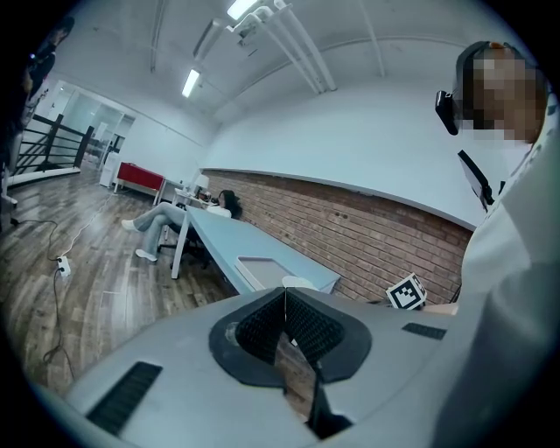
distance to the spot at pixel (246, 180) minus distance to the spot at pixel (220, 253) = 5 feet
the spot at pixel (192, 231) distance from lens = 5 feet
depth to the spot at pixel (297, 249) = 4 feet
which nearer the spot at pixel (266, 197) or the spot at pixel (401, 225) = the spot at pixel (401, 225)
range to the spot at pixel (305, 145) = 4 feet
distance the spot at pixel (297, 249) to the spot at pixel (246, 180) = 5 feet
